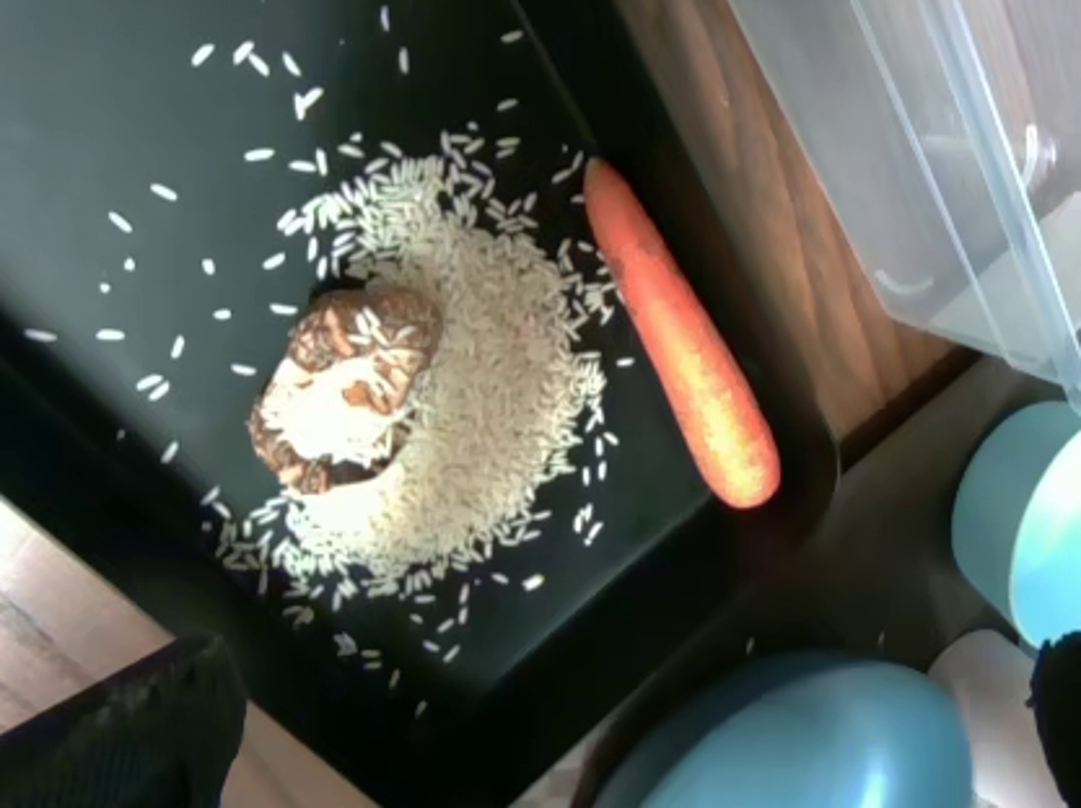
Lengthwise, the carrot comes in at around 0.133 metres.
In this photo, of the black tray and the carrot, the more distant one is the carrot.
